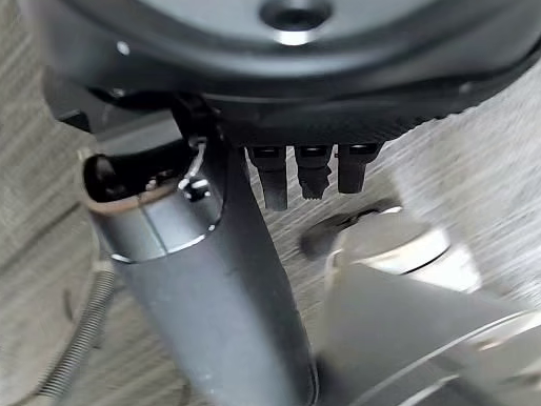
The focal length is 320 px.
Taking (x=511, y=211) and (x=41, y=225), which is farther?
(x=41, y=225)

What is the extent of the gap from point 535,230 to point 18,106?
1.067 m

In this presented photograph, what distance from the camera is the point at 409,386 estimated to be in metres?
0.119

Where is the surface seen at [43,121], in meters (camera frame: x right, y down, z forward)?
(-0.500, -0.177, 0.712)

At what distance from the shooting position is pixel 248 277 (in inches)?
2.84

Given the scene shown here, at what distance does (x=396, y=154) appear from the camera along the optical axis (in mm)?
561

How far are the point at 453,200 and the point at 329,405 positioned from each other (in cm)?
51.9

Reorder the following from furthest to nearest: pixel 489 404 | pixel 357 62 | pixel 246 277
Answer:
1. pixel 489 404
2. pixel 246 277
3. pixel 357 62

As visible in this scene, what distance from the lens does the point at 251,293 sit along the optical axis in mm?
73

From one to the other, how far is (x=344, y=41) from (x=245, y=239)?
4.3 cm

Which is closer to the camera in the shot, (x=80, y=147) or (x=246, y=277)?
(x=246, y=277)

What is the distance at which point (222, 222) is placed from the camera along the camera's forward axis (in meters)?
0.065

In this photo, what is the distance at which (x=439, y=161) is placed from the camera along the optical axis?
550 millimetres

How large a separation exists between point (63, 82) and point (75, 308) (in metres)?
0.839

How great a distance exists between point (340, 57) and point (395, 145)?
1.831ft

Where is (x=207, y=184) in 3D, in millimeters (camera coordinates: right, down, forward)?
(-12, -3, 61)

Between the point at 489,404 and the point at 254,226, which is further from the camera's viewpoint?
the point at 489,404

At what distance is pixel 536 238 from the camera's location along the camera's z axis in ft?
1.738

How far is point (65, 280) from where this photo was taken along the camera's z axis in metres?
0.726

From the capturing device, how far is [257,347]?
0.257 feet

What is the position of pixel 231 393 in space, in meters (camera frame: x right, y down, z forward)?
(-0.011, 0.053, 0.083)

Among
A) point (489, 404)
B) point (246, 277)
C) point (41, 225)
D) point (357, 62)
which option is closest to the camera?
point (357, 62)

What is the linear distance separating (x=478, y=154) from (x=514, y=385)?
518mm
